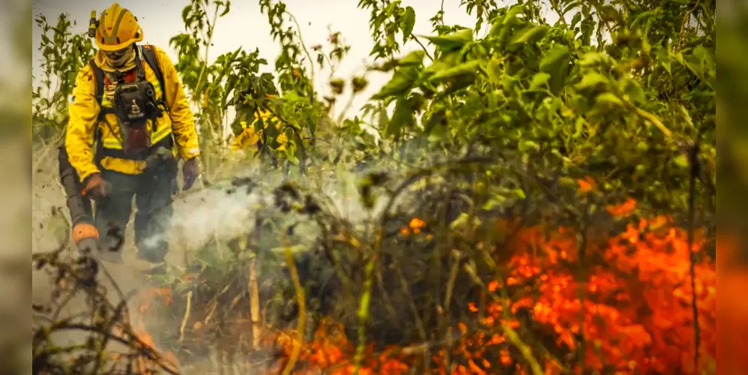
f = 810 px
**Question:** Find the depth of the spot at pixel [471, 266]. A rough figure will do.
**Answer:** I'd say 4.0m.

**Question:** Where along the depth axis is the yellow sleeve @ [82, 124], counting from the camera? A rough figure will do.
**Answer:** Approximately 4.3m.

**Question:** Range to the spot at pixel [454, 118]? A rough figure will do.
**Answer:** I'd estimate 3.9m.

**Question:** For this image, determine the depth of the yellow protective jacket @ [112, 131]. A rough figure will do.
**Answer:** Looks like 4.3m.

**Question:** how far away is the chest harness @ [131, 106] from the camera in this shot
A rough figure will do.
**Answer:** 4.3m from the camera.

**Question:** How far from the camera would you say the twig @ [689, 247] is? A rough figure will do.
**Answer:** The camera is 3.8m from the twig @ [689, 247].

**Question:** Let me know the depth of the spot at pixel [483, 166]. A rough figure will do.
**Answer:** 3.9m.

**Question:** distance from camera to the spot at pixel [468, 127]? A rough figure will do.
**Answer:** Roughly 3.9m.

